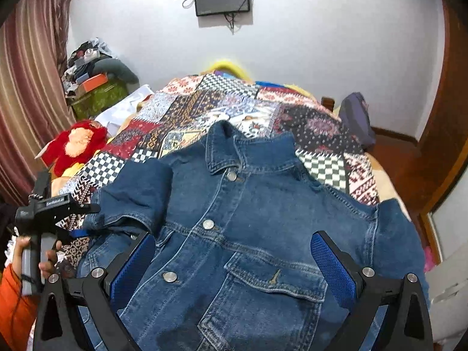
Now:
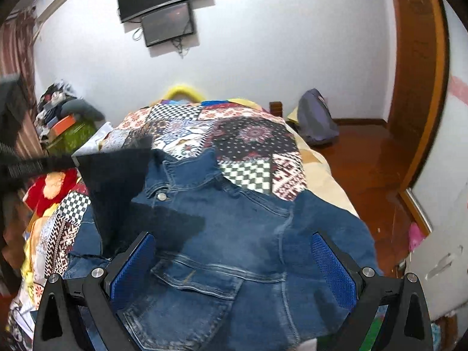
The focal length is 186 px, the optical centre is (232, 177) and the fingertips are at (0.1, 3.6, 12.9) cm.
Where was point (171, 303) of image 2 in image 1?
[256, 309]
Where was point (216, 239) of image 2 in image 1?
[298, 235]
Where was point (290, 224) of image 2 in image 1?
[378, 229]
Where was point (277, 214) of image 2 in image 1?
[358, 217]
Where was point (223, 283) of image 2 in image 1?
[311, 285]
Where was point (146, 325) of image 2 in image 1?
[232, 338]
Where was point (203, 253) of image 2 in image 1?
[284, 249]
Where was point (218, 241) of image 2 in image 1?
[300, 236]
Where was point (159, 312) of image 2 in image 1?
[244, 320]
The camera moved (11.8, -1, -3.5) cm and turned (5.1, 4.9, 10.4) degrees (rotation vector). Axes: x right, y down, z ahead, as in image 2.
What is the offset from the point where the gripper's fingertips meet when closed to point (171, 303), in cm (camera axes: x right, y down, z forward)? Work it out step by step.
Match in image 1: (256, 309)
Lens distortion: too large to triangulate
Estimated depth: about 18.5 cm
Right of the camera: about -7.7 cm
Down from the camera: about 15.8 cm
Offset = (right, down, depth) - fingertips = (-7.7, 15.8, 18.5) - (0.1, 3.6, 12.9) = (-7.8, 12.2, 5.6) cm
Would closing now pinch that exact spot? no
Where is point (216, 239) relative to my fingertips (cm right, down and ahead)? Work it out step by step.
Match in image 1: (298, 235)
Lens distortion: too large to triangulate
Estimated depth: about 28.2 cm
Right of the camera: about -2.6 cm
Down from the camera: about 9.8 cm
Offset = (right, down, depth) - fingertips = (-2.6, 9.8, 28.2) - (0.1, 3.6, 12.9) = (-2.7, 6.2, 15.3) cm
Would closing now pinch that exact spot? no
